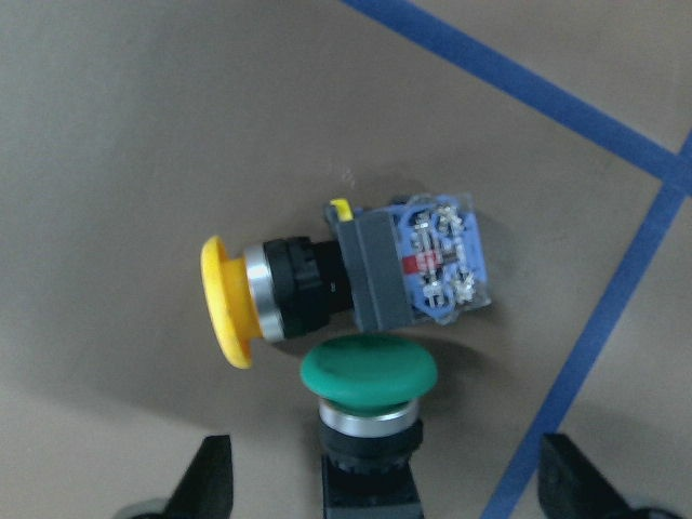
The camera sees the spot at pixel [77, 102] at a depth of 15.1 centimetres.
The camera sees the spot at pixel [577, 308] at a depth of 17.4 centimetres.
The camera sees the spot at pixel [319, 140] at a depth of 15.9 centimetres.
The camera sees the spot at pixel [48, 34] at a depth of 14.8 centimetres.
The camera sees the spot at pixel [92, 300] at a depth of 15.9 centimetres.
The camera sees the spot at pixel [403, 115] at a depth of 16.0 centimetres.
